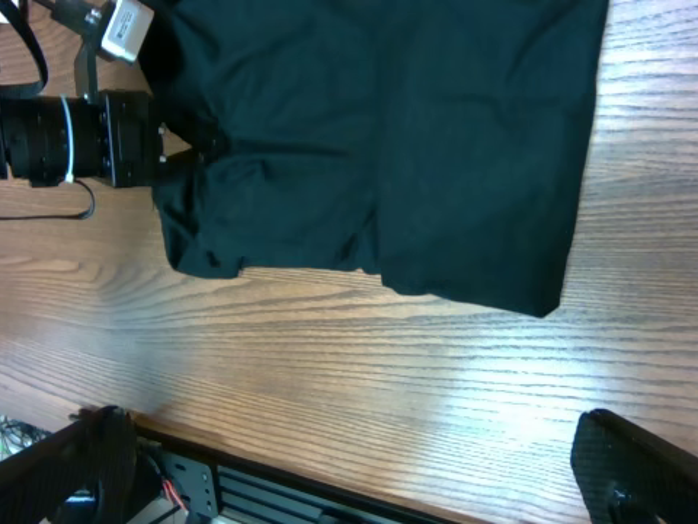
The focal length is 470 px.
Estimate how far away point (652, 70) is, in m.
0.269
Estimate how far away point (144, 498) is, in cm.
52.8
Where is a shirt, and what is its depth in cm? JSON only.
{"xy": [387, 133], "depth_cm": 32.8}
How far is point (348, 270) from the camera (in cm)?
38.2
